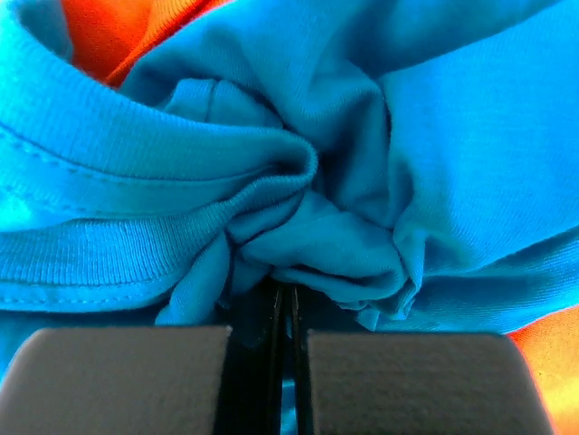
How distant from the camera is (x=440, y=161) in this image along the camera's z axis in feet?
0.30

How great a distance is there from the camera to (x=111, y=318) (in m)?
0.10

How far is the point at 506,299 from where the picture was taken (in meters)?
0.10

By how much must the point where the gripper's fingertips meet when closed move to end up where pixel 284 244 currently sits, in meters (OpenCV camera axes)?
(-0.001, -0.010, -0.051)

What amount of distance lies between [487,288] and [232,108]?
3.57 inches

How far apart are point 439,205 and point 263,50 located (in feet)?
0.20

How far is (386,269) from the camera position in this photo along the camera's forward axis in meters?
0.10

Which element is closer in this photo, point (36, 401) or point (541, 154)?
point (36, 401)

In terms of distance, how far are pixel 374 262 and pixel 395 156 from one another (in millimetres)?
30

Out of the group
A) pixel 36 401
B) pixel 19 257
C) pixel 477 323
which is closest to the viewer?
pixel 36 401

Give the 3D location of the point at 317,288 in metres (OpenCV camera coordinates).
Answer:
(0.007, 0.020, 0.104)

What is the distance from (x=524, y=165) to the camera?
89 mm

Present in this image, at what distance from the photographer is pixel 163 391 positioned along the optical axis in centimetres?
3.2

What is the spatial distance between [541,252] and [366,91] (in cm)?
6.6

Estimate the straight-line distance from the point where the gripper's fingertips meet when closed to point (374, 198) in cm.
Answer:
5.7

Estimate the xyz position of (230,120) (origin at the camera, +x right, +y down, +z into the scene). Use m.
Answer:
(-0.017, -0.027, 0.096)

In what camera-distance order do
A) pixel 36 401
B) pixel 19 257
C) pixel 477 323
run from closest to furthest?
pixel 36 401 → pixel 19 257 → pixel 477 323

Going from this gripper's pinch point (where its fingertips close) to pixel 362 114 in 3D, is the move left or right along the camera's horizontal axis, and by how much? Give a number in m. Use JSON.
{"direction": "right", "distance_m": 0.020}

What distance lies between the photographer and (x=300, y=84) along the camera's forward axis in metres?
0.09

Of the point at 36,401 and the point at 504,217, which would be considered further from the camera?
the point at 504,217

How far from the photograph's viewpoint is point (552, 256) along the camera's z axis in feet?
0.32

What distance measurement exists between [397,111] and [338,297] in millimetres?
55

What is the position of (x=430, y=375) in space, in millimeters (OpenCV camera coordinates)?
(13, 14, 32)

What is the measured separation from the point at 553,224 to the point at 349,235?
51 millimetres

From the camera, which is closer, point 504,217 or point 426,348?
point 426,348

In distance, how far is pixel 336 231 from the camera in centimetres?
9.8
